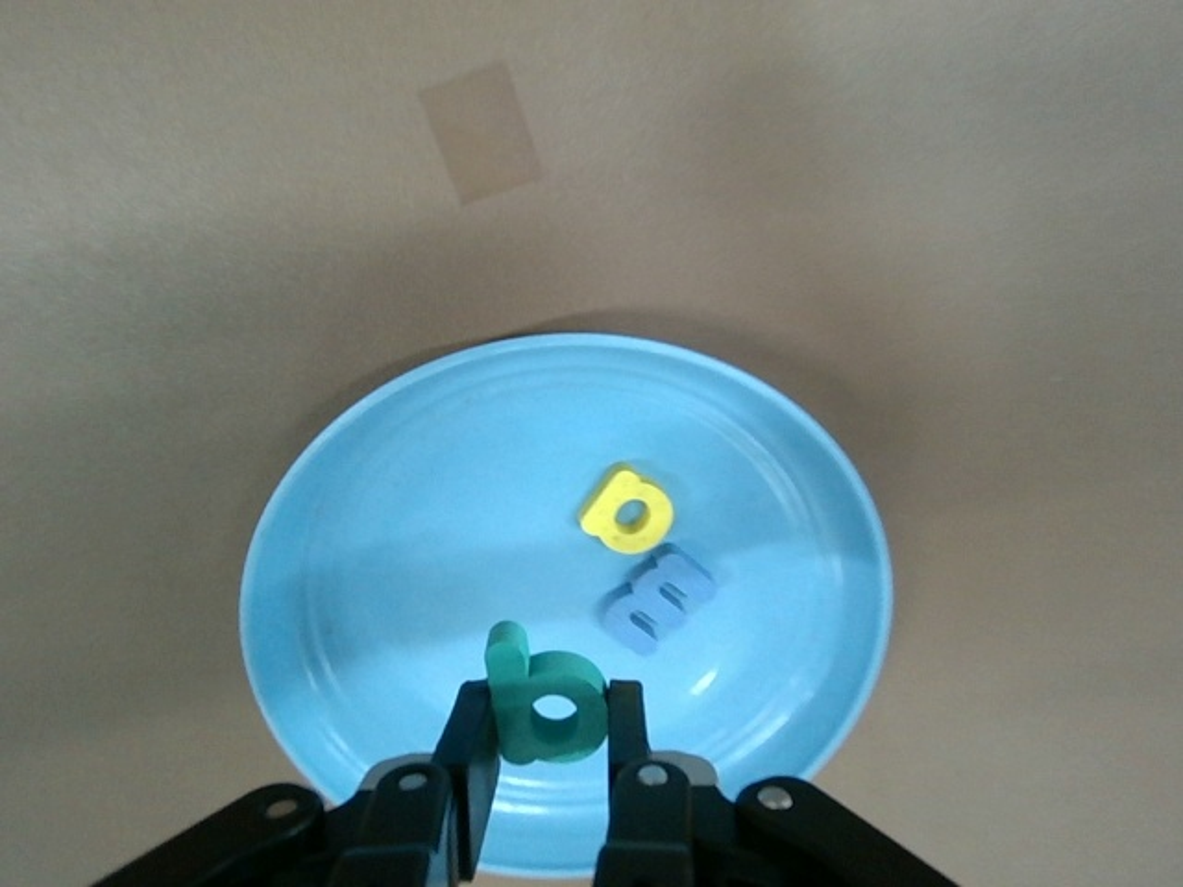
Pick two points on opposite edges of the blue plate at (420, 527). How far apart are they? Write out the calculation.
Real span ≈ 18.7 cm
Edge pixels: (244, 571), (887, 561)
Span in the image = √((887 - 244)² + (571 - 561)²) = 643 px
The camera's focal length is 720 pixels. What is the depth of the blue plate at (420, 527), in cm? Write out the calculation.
Distance from the camera = focal length · real span / span in the image = 720 · 18.7 / 643 = 20.9 cm
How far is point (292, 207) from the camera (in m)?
0.19
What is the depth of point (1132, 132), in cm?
20.0
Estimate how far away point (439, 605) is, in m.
0.23
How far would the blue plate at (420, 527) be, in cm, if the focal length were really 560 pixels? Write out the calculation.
Distance from the camera = focal length · real span / span in the image = 560 · 18.7 / 643 = 16.3 cm
